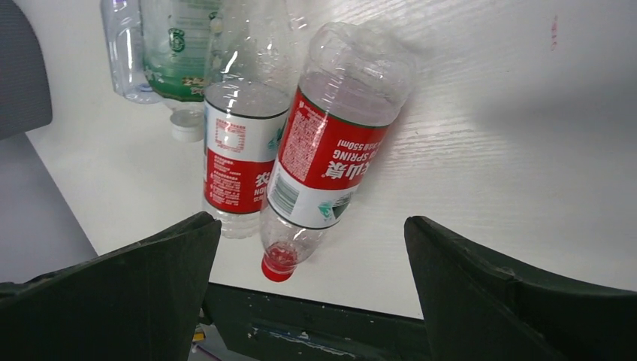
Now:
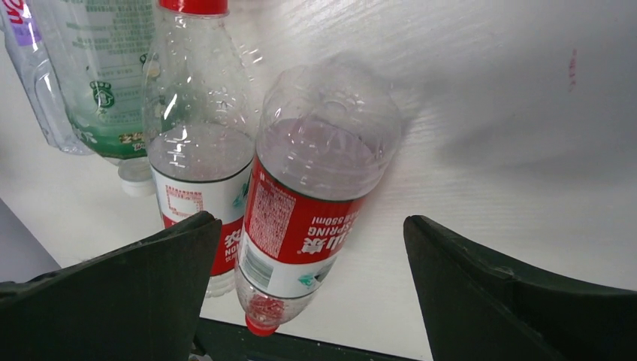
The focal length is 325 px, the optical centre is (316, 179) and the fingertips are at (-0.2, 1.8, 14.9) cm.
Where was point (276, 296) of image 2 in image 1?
[297, 225]
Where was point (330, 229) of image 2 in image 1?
[352, 154]
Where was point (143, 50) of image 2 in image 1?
[213, 9]
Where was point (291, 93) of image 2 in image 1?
[331, 35]
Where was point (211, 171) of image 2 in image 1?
[256, 109]
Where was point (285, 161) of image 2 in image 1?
[322, 87]
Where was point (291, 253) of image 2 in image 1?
[316, 176]
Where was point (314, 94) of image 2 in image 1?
[349, 41]
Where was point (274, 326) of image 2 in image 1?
[290, 269]
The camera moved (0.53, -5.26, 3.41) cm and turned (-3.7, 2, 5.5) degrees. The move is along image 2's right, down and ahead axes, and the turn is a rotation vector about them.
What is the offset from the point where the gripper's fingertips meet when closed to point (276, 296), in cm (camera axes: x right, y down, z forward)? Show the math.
Same point in image 1: (297, 225)
Lens distortion: small
Corrected for the turn = (297, 225) rotated by (3.7, -2, -5.5) degrees = (289, 206)
Parallax in y = 206 - 296 = -90 px
Pixels from centre = 206 - 179 = 27 px
Depth = (focal length · move down - pixels from centre · move ahead) / parallax = (325 · (-5.26) - 27 · 3.41) / (-90) = (-1709.5 - 92.07) / (-90) = -1801.57 / (-90) = 20.0 cm
Right of the camera = (x - centre x) · depth / focal length = (276 - 316) · 20.0 / 325 = -2.5 cm
Down from the camera = (y - centre y) · depth / focal length = (296 - 179) · 20.0 / 325 = 7.2 cm
From the fingertips = (right, down, depth) - fingertips = (-2.5, 7.2, 20.0) - (-0.2, 1.8, 14.9) = (-2.3, 5.4, 5.1) cm
Is that point where the fingertips would close? no
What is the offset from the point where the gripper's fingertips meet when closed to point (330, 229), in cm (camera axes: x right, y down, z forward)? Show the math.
Same point in image 1: (352, 154)
Lens distortion: small
Corrected for the turn = (352, 154) rotated by (3.7, -2, -5.5) degrees = (337, 130)
Parallax in y = 130 - 229 = -99 px
Pixels from centre = 130 - 179 = -49 px
Depth = (focal length · move down - pixels from centre · move ahead) / parallax = (325 · (-5.26) - (-49) · 3.41) / (-99) = (-1709.5 - (-167.09)) / (-99) = -1542.41 / (-99) = 15.6 cm
Right of the camera = (x - centre x) · depth / focal length = (330 - 316) · 15.6 / 325 = 0.7 cm
Down from the camera = (y - centre y) · depth / focal length = (229 - 179) · 15.6 / 325 = 2.4 cm
From the fingertips = (right, down, depth) - fingertips = (0.7, 2.4, 15.6) - (-0.2, 1.8, 14.9) = (0.9, 0.6, 0.7) cm
Is that point where the fingertips would close? yes
